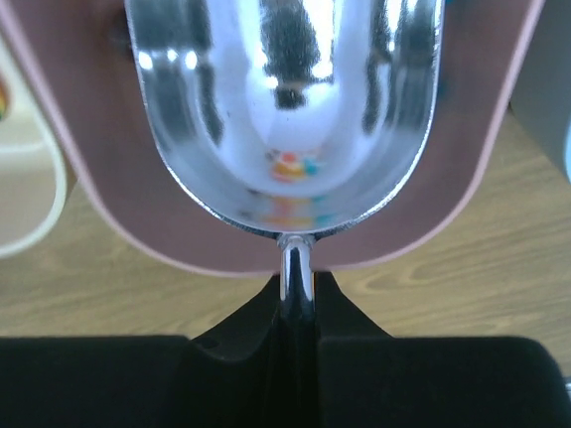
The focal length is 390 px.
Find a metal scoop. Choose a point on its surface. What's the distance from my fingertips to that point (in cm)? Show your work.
Where the fingertips would meet: at (304, 270), depth ~ 14.9 cm
Metal scoop: at (290, 87), depth ~ 10.3 cm
Ahead = object depth - fingertip depth = 10.3 - 14.9 = -4.6 cm
Right of the fingertips ~ -0.2 cm
Down from the fingertips ~ -5.4 cm
Total distance = sqrt(ahead**2 + right**2 + down**2) = sqrt((-4.6)**2 + (-0.2)**2 + (-5.4)**2) = 7.1 cm
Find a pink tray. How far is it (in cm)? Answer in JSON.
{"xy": [84, 84], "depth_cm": 8.7}
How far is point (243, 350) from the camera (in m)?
0.067
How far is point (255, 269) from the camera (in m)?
0.117
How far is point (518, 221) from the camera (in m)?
0.185
